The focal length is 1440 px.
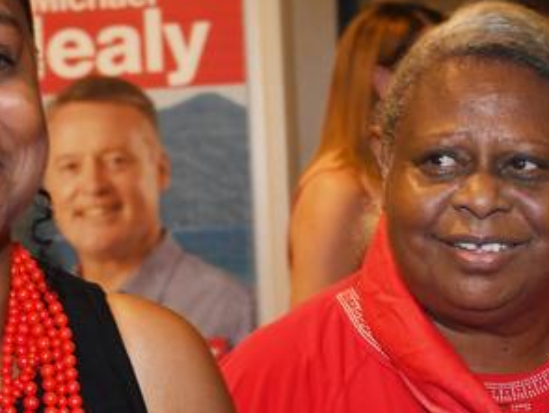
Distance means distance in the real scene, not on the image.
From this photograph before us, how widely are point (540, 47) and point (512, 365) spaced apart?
0.41m

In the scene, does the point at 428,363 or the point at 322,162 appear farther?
the point at 322,162

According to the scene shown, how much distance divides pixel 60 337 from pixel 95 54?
2529 mm

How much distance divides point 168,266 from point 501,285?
2.19m

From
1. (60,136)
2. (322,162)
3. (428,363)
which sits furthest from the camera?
(60,136)

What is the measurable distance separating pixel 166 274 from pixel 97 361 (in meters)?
2.49

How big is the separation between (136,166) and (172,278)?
319 millimetres

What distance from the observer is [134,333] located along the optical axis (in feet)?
4.88

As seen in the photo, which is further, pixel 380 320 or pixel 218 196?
pixel 218 196

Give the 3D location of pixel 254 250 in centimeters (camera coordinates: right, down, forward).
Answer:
(-6, 12, 396)

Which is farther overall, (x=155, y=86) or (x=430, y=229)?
(x=155, y=86)

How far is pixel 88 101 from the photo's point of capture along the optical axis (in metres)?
3.86

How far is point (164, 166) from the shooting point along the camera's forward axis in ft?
12.8

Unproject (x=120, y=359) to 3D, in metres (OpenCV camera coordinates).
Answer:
(-0.16, 0.16, 1.46)

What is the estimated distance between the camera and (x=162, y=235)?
395cm

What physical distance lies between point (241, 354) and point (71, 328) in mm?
489

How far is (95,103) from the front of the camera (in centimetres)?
385

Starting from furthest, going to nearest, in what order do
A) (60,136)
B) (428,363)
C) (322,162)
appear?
(60,136)
(322,162)
(428,363)

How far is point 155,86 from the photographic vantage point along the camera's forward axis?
154 inches

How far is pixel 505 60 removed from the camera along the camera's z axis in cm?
186

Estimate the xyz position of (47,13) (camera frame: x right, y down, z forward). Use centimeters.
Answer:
(-61, -52, 390)

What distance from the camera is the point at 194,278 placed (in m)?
3.92

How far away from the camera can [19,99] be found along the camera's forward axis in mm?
1311
